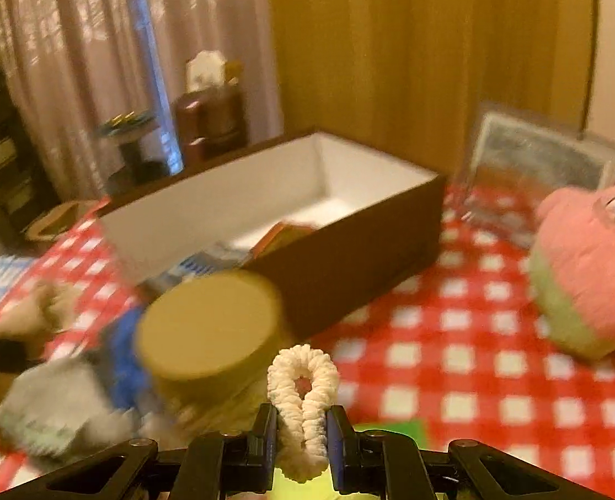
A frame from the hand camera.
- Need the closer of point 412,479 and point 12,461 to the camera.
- point 412,479
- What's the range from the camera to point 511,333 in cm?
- approximately 38.5 cm
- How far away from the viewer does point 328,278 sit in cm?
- approximately 38.5 cm
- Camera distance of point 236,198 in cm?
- approximately 56.6 cm
